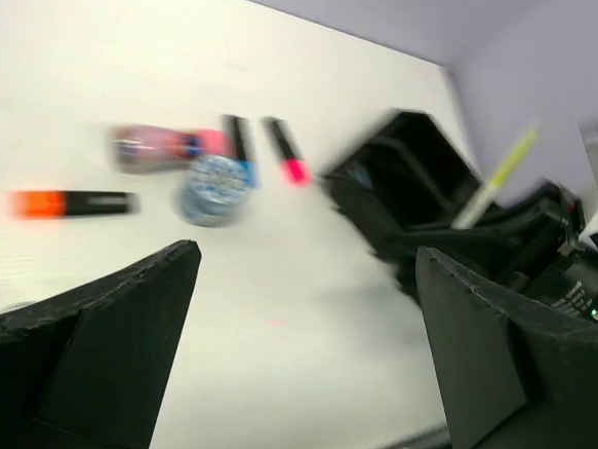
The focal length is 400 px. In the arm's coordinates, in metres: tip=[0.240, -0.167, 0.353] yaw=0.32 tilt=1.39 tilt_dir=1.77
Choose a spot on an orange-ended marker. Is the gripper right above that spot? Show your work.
Orange-ended marker: at (70, 202)
Going straight down, the gripper lands at: (133, 350)
Error right in the picture ~ -0.091 m
Error up in the picture ~ 0.132 m
Picture right, in the arm's axes = (cos(yaw), sin(yaw)) = (cos(0.32), sin(0.32)) = (0.949, 0.315)
Picture up, in the arm's axes = (-sin(yaw), cos(yaw)) = (-0.315, 0.949)
Move = error right * picture right + error up * picture up = -0.091 * (0.949, 0.315) + 0.132 * (-0.315, 0.949) = (-0.128, 0.097) m
Target = tip + move = (0.240, -0.167) + (-0.128, 0.097) = (0.112, -0.070) m
Distance to move = sqrt((-0.128)**2 + 0.097**2) = 0.161 m
Lined up (within 0.02 m)? 0.161 >= 0.02, so no
